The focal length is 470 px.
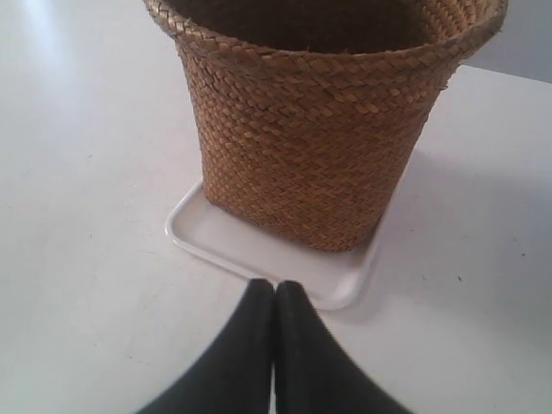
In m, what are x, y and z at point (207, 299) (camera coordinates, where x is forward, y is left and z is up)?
(0.409, 0.059, -0.079)

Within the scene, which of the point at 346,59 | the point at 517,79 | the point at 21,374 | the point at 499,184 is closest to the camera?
the point at 346,59

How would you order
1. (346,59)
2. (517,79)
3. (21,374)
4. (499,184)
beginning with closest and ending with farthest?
1. (346,59)
2. (21,374)
3. (499,184)
4. (517,79)

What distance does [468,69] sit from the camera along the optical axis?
2.233 ft

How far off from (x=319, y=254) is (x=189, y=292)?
4.87 inches

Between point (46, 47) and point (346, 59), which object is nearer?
point (346, 59)

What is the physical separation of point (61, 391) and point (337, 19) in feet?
1.33

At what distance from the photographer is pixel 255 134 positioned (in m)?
0.33

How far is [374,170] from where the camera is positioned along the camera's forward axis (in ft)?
1.16

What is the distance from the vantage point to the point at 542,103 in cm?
62.6

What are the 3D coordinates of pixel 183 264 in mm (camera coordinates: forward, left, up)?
(432, 84, -53)

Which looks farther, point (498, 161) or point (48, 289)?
point (498, 161)

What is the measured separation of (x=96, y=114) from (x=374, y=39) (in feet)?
1.14

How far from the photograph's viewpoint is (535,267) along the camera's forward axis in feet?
1.46

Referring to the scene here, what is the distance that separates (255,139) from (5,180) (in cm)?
31.9

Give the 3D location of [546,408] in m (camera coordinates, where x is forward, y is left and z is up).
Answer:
(0.355, -0.199, -0.149)

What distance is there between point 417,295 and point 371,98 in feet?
0.68

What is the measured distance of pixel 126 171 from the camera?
0.52m

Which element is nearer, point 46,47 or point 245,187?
point 245,187

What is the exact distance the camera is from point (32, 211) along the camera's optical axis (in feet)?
1.55

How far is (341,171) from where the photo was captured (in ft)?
1.13

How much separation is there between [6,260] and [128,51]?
0.38m

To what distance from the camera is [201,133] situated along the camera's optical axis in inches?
15.16
